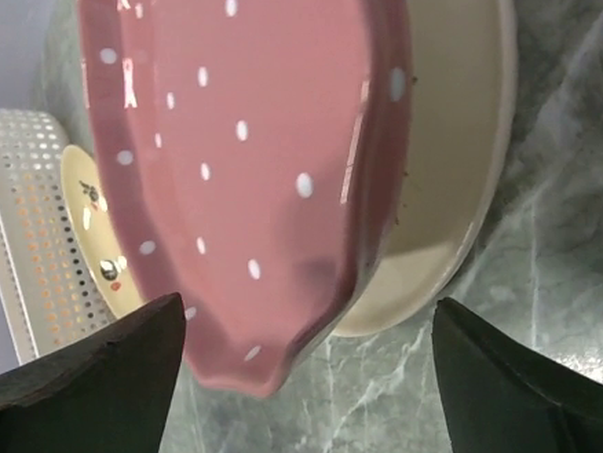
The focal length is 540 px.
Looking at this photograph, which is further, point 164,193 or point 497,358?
point 164,193

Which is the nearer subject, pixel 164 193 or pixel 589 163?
pixel 589 163

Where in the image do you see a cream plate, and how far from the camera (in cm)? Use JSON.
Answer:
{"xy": [452, 163], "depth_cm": 16.4}

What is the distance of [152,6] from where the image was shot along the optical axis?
20.8cm

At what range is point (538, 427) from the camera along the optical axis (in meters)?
0.070

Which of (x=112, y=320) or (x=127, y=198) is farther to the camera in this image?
(x=112, y=320)

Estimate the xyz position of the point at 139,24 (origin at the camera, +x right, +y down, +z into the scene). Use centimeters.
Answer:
(-6.4, -8.1, 22.0)

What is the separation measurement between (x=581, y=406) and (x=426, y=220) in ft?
0.357

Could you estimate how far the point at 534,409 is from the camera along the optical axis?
72 mm

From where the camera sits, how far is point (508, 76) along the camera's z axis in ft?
0.453

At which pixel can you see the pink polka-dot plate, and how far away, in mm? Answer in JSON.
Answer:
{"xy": [245, 121], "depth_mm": 163}

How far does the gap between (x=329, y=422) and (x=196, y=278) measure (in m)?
0.109

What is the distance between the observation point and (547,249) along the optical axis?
152 mm

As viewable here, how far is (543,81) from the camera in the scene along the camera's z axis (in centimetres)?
14.4

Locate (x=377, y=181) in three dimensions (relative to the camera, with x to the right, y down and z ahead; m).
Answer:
(0.015, -0.009, 0.108)

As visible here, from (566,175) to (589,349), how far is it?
49 millimetres

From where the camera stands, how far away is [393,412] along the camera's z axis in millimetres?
227

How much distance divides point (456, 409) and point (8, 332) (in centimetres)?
77.0

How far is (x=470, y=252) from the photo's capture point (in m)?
0.176
